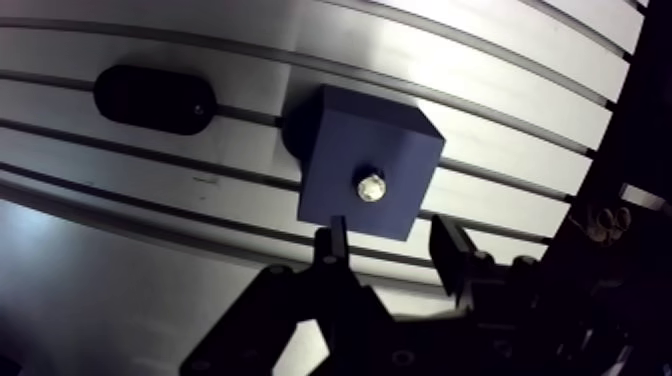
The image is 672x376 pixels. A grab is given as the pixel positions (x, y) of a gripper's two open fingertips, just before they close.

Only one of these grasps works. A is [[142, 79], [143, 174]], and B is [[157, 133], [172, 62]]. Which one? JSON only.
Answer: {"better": "B", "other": "finger_hits_object"}

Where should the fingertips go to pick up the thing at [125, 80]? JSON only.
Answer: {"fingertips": [[132, 135], [160, 50]]}

